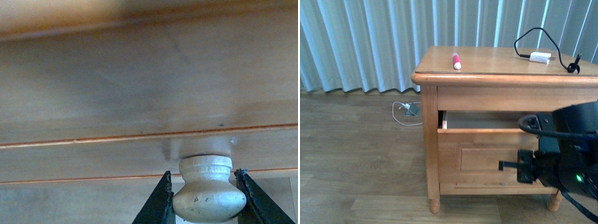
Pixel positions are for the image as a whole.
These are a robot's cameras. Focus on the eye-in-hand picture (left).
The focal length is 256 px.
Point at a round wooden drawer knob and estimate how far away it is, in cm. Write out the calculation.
Position in the image: (209, 198)
Opposite edges: (209, 154), (209, 223)
Span in the image = 223 - 154 = 69 px
Real span ≈ 2.1 cm
Distance = focal length * real span / span in the image = 256 * 2.1 / 69 = 7.8 cm
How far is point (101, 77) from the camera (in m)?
0.048
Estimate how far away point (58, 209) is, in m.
0.428
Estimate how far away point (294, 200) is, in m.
0.382
